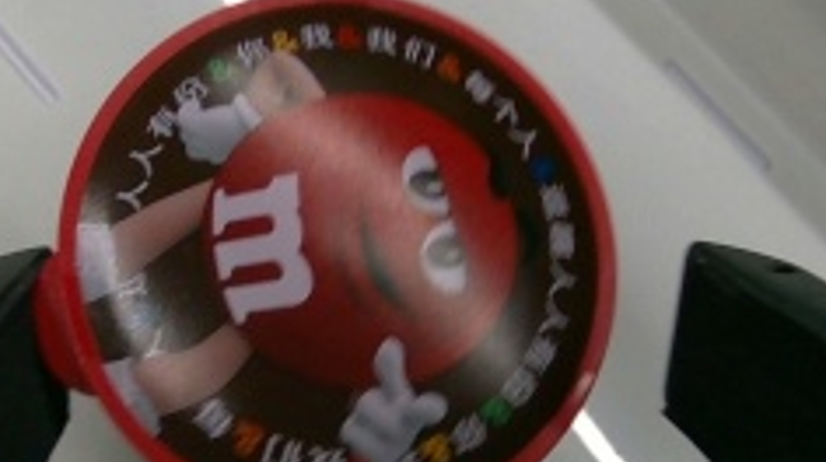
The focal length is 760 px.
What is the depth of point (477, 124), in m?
0.092
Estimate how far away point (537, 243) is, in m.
0.090
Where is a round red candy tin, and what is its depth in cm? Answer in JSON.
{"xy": [327, 292], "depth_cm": 8.7}
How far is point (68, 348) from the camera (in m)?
0.086
